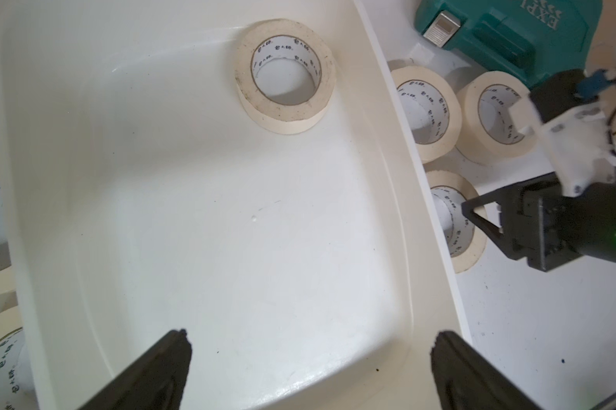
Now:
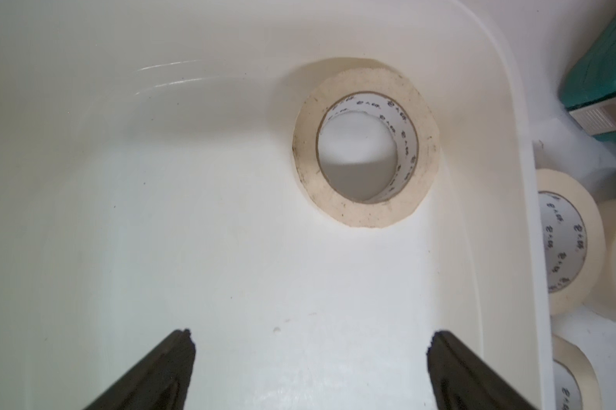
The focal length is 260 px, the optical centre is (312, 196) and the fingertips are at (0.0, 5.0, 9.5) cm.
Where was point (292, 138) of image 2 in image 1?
[234, 72]
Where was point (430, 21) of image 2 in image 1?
out of view
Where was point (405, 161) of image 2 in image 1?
[317, 79]
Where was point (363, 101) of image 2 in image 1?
[279, 46]
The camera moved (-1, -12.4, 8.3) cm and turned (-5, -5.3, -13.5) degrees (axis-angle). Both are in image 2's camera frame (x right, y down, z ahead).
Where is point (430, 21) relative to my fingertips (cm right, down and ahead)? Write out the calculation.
Same point in image 1: out of view, so can't triangulate
Depth by eye ≈ 17.6 cm
Right of the camera ≈ 8.0 cm
Down from the camera ≈ -11.1 cm
From the fingertips = (right, down, depth) - fingertips = (8.0, -11.1, 17.6) - (0.0, 5.0, 9.5) = (8.0, -16.1, 8.1) cm
Between the fingers? no
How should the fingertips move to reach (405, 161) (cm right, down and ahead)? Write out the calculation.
Same point in image 1: (317, 79)
Lens distortion: small, but non-square pixels can throw off triangulation
Depth by eye ≈ 21.7 cm
Right of the camera ≈ 7.8 cm
Down from the camera ≈ -2.7 cm
From the fingertips = (right, down, depth) - fingertips = (7.8, -2.7, 21.7) - (0.0, 5.0, 9.5) = (7.8, -7.7, 12.2) cm
Between the fingers? no
